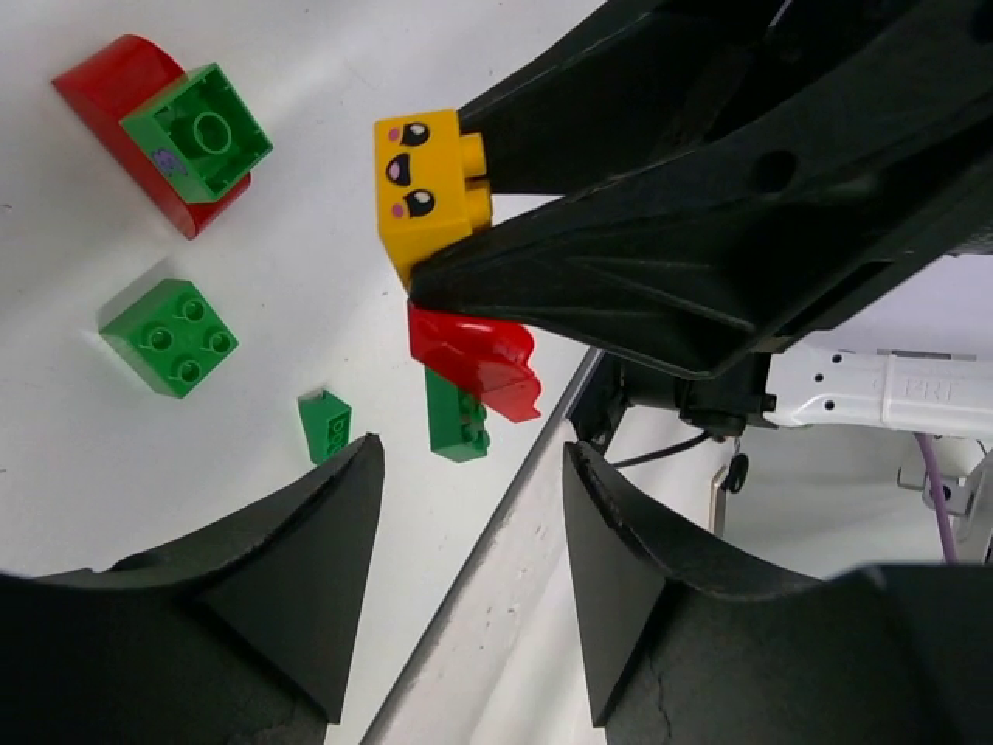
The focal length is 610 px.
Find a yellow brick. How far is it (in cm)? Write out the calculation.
Position in the image: (430, 183)
Edge pixels: (377, 205), (488, 191)
Size in the image = √((488 - 377)² + (205 - 191)²) = 112 px
True size ≈ 2.4 cm
Depth = focal length · true size / size in the image = 610 · 2.4 / 112 = 13.1 cm
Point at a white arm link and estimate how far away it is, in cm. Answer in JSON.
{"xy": [888, 388], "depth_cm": 42.6}
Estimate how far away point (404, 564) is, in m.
0.37
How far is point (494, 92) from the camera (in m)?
0.14
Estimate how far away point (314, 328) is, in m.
0.29
